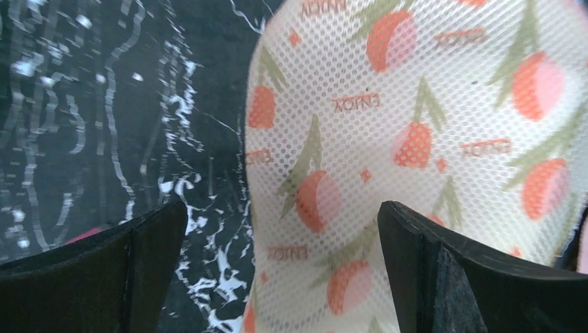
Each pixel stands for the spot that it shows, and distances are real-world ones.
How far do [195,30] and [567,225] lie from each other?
0.23 m

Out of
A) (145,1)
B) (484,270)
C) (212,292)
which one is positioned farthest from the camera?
(212,292)

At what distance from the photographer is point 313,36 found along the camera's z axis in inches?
6.44

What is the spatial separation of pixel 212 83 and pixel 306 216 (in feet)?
0.34

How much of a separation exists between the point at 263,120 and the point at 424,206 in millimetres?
92

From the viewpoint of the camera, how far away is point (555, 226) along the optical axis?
158 millimetres

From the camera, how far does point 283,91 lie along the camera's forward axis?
6.65 inches

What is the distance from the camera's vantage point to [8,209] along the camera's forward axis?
250mm

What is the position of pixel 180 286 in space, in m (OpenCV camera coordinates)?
(-0.083, 0.087, 0.240)

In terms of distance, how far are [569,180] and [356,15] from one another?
13.1 centimetres

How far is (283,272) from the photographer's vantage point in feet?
0.57

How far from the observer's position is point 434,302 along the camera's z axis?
0.09 m

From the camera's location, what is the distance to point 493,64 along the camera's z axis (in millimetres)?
155

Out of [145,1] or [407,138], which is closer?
[407,138]

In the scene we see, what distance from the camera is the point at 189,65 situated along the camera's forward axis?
8.20 inches

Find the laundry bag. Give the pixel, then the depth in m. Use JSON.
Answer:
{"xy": [418, 135], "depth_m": 0.160}

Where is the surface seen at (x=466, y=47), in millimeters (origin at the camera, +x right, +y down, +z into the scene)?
(82, -56, 155)

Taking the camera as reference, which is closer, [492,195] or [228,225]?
[492,195]
